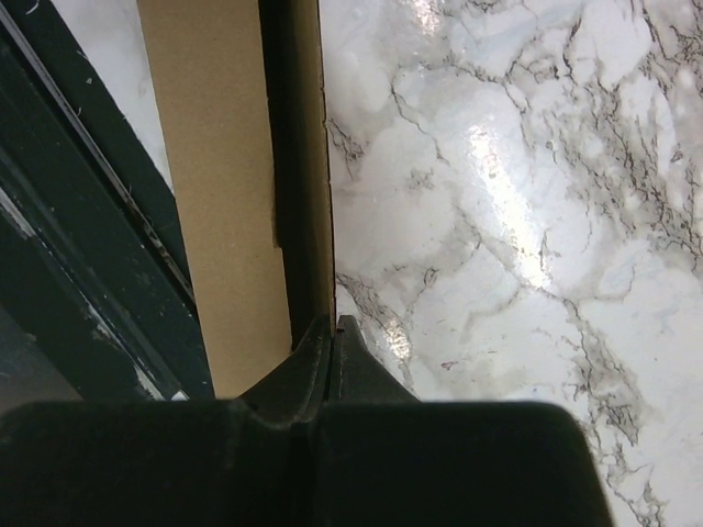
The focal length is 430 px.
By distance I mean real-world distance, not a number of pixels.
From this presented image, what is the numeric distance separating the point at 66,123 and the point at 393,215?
0.206 metres

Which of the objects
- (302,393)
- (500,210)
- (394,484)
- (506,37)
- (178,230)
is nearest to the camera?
(394,484)

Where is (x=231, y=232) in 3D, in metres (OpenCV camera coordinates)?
(-0.037, -0.010, 0.128)

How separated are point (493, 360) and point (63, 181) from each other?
305mm

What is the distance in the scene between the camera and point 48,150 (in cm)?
26.4

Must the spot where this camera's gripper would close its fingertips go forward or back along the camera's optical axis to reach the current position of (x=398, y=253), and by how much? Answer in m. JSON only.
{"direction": "forward", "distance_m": 0.122}

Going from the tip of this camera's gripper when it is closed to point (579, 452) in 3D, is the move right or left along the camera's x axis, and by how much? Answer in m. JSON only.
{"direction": "right", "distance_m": 0.023}

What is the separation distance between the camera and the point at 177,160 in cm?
12.0

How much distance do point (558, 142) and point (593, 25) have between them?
0.190 ft

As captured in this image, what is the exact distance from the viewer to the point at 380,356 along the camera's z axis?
30.0 cm

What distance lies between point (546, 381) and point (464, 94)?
199 mm

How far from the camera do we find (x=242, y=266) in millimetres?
131

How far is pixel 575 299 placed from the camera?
0.895 feet

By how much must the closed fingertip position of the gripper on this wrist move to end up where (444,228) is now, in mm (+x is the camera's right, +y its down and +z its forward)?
(61, -42, 113)

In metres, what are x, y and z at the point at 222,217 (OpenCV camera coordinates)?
(-0.039, -0.014, 0.126)

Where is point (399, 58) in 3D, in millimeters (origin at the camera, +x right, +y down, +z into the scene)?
(24, -110, 229)

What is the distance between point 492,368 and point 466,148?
0.151 m

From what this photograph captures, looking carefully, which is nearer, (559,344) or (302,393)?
(302,393)

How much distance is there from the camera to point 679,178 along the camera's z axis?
24.0cm

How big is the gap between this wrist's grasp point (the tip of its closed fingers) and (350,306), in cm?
13.9

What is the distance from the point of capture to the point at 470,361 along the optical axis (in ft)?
0.973

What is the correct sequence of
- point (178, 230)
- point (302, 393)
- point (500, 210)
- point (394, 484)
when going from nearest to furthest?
point (394, 484) < point (302, 393) < point (500, 210) < point (178, 230)

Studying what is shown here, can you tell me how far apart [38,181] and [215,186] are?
0.726ft

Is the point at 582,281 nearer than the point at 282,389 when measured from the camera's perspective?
No

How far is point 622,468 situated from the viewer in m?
0.322

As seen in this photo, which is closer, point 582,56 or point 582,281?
point 582,56

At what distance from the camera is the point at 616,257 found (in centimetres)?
26.0
